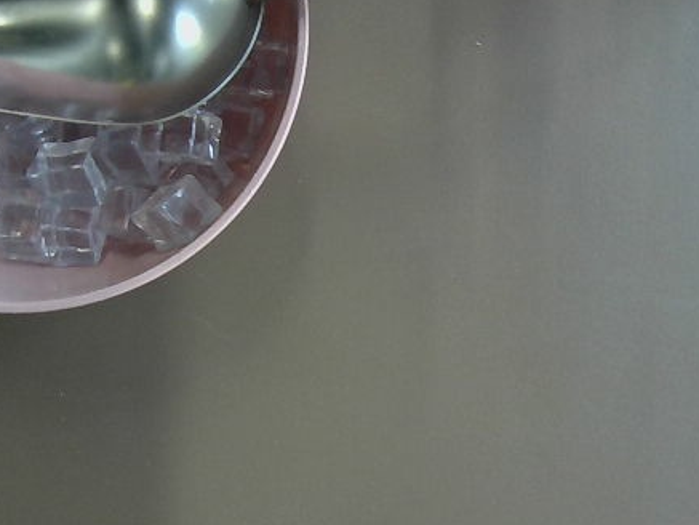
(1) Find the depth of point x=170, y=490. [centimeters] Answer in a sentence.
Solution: Measured from the camera, point x=170, y=490 is 35.1 cm away.
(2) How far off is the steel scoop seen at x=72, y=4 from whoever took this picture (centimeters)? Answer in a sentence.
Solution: The steel scoop seen at x=72, y=4 is at a depth of 24.6 cm.
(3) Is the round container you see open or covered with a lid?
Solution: Open
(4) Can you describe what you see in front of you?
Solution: A pink round container holding clear ice cubes is partly visible in the upper left, with a shiny metal scoop resting over the ice. The rest of the view is a plain, greyish surface with nothing else on it.
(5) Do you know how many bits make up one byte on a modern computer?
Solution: Eight
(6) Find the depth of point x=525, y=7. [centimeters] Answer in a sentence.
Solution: The distance from the camera to point x=525, y=7 is 35.9 cm.
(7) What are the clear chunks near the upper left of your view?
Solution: Ice cubes
